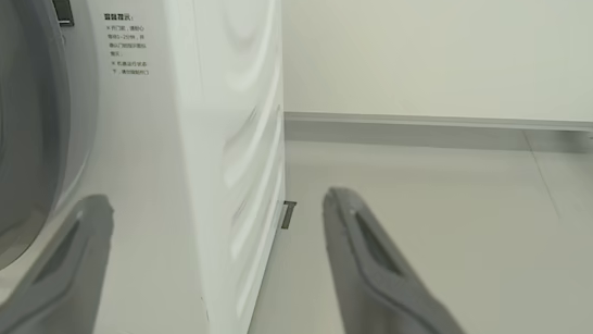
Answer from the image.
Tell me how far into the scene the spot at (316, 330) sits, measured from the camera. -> ~73.4cm
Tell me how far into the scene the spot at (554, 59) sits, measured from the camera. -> ~102.0cm
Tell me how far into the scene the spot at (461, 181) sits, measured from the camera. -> ~103.1cm
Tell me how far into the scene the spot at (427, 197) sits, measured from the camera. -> ~98.8cm
